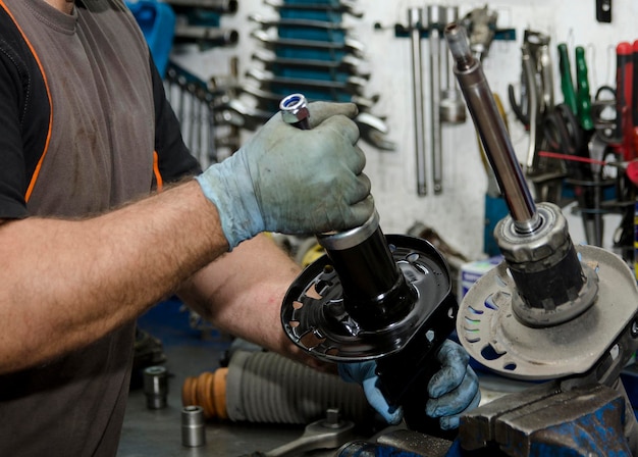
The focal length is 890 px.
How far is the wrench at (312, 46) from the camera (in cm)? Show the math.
Opposite edges: (253, 38), (363, 49)
Real size across the view ≈ 33.0 cm
Size in pixels = √((363 - 253)² + (49 - 38)²) = 111 px
Depth = focal length · real size / size in pixels = 890 · 33.0 / 111 = 264.6 cm
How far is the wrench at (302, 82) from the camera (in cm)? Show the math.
Opposite edges: (246, 76), (356, 84)
Real size across the view ≈ 33.0 cm
Size in pixels = √((356 - 246)² + (84 - 76)²) = 110 px
Depth = focal length · real size / size in pixels = 890 · 33.0 / 110 = 267.0 cm
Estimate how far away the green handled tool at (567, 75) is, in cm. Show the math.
Opposite edges: (561, 43), (574, 116)
Real size across the view ≈ 17.6 cm
Size in pixels = √((574 - 561)² + (116 - 43)²) = 74 px
Depth = focal length · real size / size in pixels = 890 · 17.6 / 74 = 211.7 cm
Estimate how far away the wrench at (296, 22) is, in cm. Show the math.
Opposite edges: (247, 18), (343, 27)
Real size across the view ≈ 28.9 cm
Size in pixels = √((343 - 247)² + (27 - 18)²) = 96 px
Depth = focal length · real size / size in pixels = 890 · 28.9 / 96 = 267.9 cm
